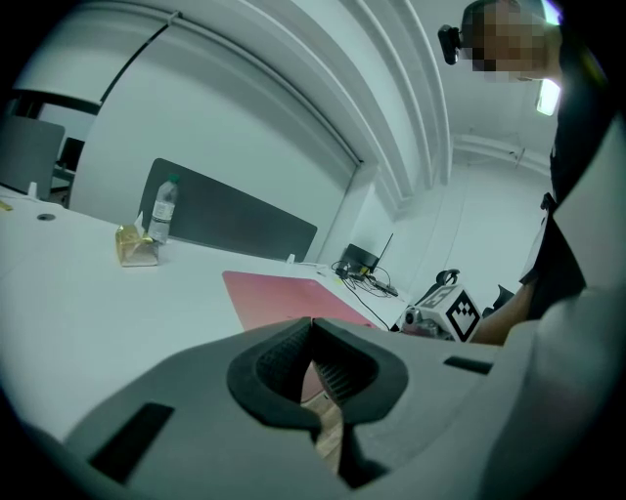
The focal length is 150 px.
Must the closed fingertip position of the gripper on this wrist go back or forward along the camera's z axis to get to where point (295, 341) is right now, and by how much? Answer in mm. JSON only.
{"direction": "back", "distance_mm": 27}

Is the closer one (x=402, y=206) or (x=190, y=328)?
(x=190, y=328)

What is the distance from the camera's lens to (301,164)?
0.940 metres

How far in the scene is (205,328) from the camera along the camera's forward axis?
19.8cm

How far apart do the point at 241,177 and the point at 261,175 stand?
0.125m

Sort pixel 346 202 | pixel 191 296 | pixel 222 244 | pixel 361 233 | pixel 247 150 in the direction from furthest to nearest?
pixel 361 233, pixel 346 202, pixel 247 150, pixel 222 244, pixel 191 296

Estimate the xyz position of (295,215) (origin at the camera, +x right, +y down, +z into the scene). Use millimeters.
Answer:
(-134, -246, 1063)

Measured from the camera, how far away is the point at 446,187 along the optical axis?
162.0cm

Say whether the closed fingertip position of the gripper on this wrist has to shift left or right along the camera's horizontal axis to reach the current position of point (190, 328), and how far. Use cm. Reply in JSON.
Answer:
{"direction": "left", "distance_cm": 20.9}

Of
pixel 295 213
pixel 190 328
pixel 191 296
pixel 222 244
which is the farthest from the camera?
pixel 295 213

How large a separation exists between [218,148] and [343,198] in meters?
1.091

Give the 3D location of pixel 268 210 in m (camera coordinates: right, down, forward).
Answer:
(-0.200, -0.169, 0.620)

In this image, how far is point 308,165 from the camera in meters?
0.979

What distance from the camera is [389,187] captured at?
5.125ft

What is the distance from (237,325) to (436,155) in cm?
279.8

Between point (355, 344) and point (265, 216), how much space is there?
0.632 meters

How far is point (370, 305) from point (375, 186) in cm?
109.1

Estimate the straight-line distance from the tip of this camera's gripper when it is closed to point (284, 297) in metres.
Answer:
0.350

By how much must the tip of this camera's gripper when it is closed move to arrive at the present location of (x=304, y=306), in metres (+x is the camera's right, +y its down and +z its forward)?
(-0.037, 0.124, 0.324)

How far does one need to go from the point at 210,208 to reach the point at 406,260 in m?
2.167

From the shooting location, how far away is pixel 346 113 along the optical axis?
0.802 metres

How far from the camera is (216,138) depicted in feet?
1.824

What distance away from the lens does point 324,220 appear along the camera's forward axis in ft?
4.208

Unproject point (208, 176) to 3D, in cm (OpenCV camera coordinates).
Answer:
(-53.1, -36.7, 60.7)

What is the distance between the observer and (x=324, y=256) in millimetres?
1360

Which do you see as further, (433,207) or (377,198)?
(433,207)

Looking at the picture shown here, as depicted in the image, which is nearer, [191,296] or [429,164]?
[191,296]
